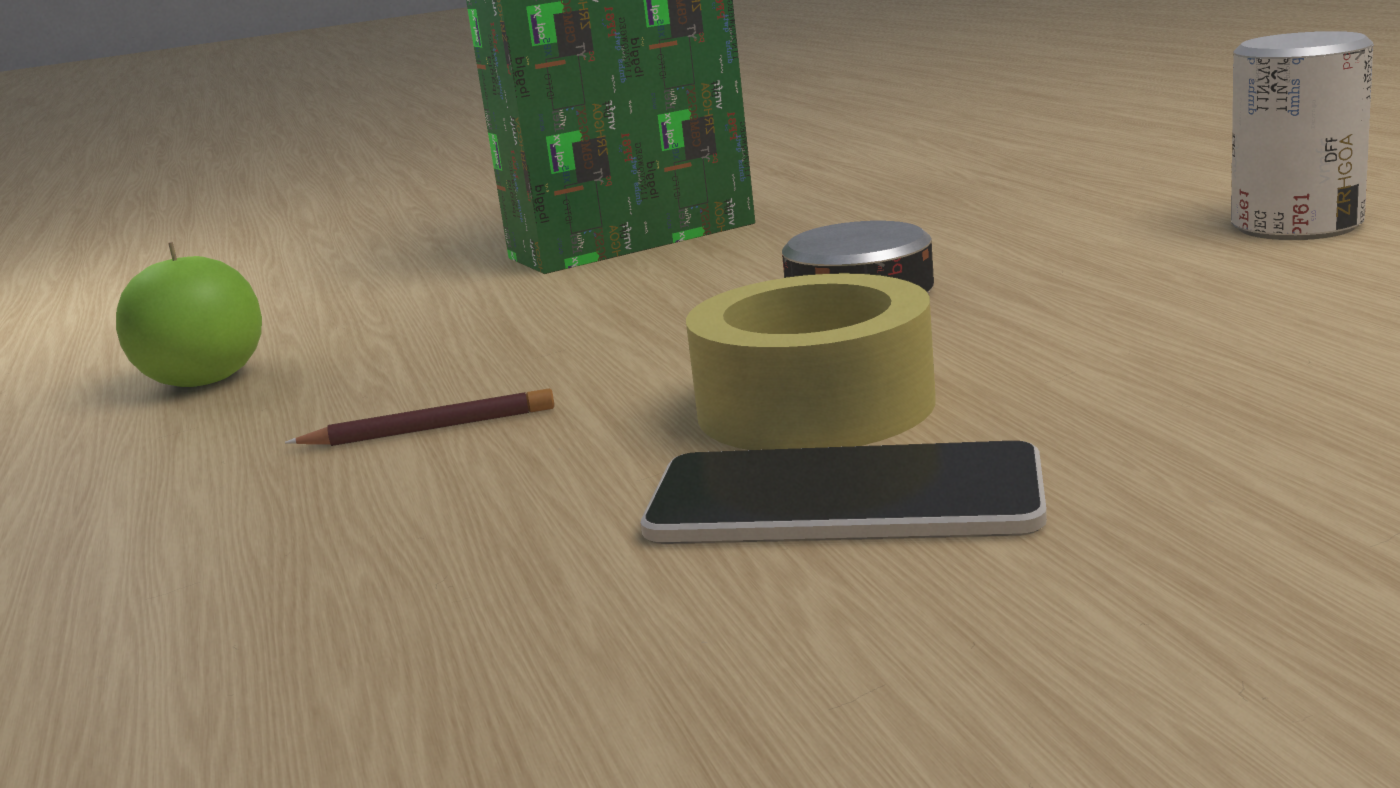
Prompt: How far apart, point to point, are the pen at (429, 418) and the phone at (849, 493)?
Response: Roughly 23.5 cm.

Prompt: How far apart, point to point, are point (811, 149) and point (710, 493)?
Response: Roughly 76.9 cm.

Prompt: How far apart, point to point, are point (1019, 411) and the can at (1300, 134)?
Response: Roughly 30.8 cm.

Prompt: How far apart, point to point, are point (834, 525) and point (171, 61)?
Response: Roughly 315.4 cm.

